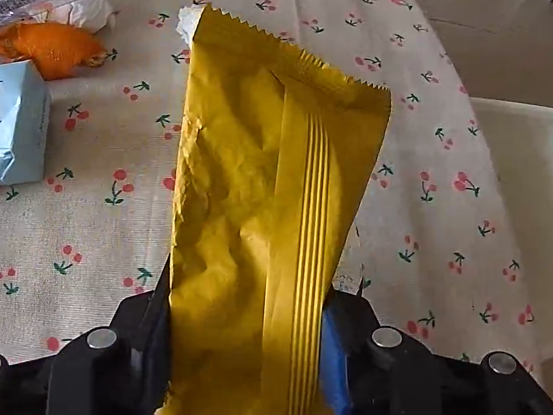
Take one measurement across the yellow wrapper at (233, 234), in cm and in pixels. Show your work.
Actual size ~ 4.4 cm
Edges: (172, 227), (343, 248)
Size in pixels = sqrt((343 - 172)**2 + (248 - 227)**2) = 172 px
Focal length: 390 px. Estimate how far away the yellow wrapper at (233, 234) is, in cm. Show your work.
Depth = focal length * actual size / size in pixels = 390 * 4.4 / 172 = 10.0 cm
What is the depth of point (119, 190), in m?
0.172
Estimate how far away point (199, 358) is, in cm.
9.1
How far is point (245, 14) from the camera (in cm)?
22.8
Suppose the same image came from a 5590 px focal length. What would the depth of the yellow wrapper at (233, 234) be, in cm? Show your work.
Depth = focal length * actual size / size in pixels = 5590 * 4.4 / 172 = 143.0 cm
